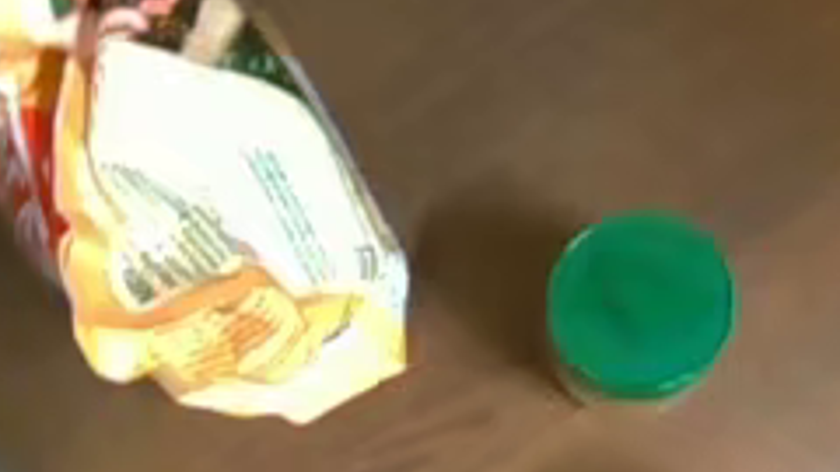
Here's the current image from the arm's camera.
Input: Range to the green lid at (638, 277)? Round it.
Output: Looks like 41cm.
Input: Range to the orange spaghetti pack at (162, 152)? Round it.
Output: Looks like 40cm.
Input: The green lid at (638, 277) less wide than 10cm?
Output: Yes
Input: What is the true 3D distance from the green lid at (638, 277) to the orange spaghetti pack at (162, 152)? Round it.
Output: 18cm or so.
